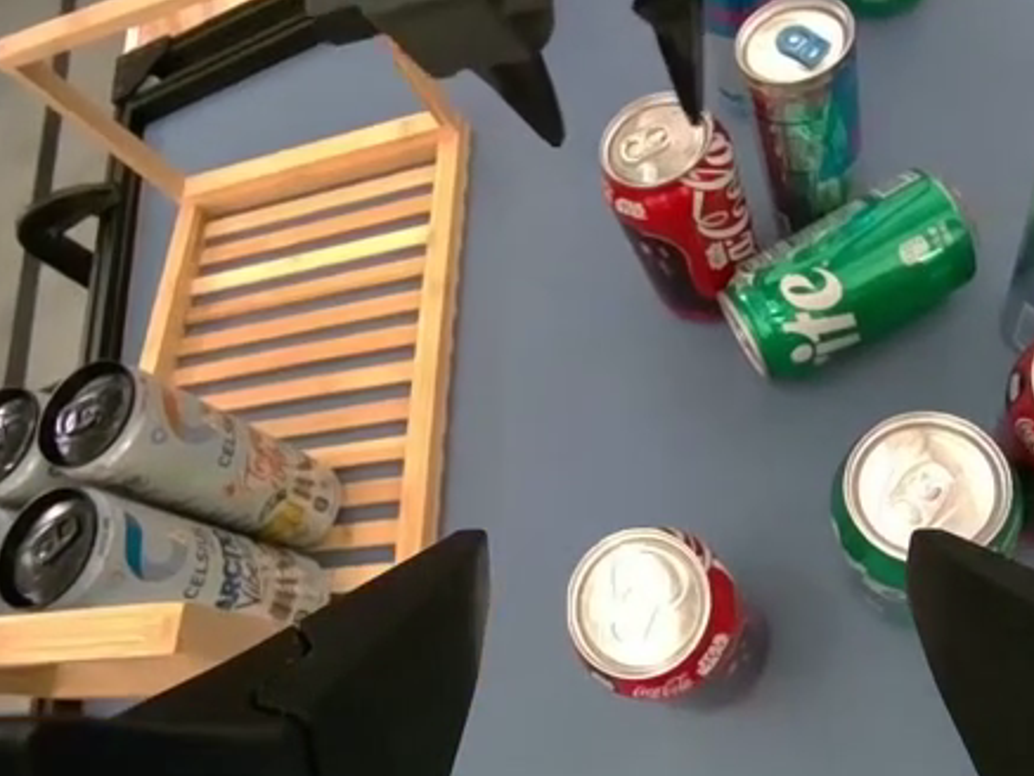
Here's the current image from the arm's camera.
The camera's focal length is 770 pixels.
Query: Can I get the width of the red can at (675, 197)? Give it in centimetres.
Result: 5.8
Query: The green can at (869, 268) — real length? Give it in centimetres.
Result: 12.1
Query: Before I do anything, I need to know how wide the green can at (869, 268) is. Give it in centimetres.
Result: 6.6
Query: In the real world, how long is the red can at (675, 197)? Give it in centimetres.
Result: 12.3
Query: Depth check: which is nearer the camera, the red-topped can at (663, 625) or the red can at (675, 197)?
Result: red-topped can
Query: Give the 3D distance separating the green can at (869, 268) and the red can at (675, 197). Give it in centimetres.
Result: 10.2
